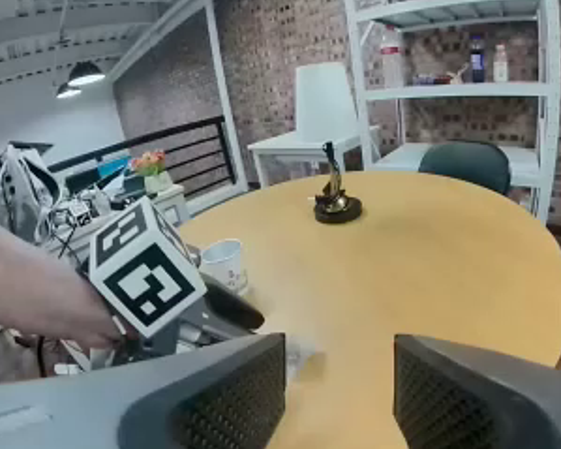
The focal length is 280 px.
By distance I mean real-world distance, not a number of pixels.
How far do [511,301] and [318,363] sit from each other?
30.1 cm

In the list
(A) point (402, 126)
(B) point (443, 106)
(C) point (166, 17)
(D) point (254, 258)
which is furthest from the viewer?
(C) point (166, 17)

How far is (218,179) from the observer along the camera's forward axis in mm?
3739

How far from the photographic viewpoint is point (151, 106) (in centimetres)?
480.8

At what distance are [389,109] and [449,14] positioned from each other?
0.827 meters

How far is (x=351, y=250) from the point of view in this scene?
0.576 meters

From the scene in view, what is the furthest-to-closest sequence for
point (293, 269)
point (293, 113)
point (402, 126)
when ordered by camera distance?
point (293, 113) > point (402, 126) > point (293, 269)

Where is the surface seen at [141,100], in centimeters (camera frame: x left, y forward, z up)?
(271.6, 504.0, 226.7)

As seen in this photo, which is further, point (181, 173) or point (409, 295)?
point (181, 173)

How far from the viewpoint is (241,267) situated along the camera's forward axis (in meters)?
0.512

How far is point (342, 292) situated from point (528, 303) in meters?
0.300

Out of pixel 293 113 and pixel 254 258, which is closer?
pixel 254 258

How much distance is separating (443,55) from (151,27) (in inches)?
169.29

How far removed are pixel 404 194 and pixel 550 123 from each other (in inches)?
32.29

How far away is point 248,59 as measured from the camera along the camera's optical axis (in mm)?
2695

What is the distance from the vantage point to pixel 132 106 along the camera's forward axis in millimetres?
5467

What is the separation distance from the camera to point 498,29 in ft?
3.734

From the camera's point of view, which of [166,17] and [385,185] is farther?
[166,17]

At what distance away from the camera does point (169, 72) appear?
12.859 feet

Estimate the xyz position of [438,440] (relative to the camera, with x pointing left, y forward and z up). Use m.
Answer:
(-0.051, 0.078, -0.079)

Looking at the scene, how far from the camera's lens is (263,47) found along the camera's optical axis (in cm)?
249.5

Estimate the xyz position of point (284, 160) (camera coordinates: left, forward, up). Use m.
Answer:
(-0.019, 1.996, 0.452)

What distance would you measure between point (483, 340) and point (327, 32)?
239.2cm
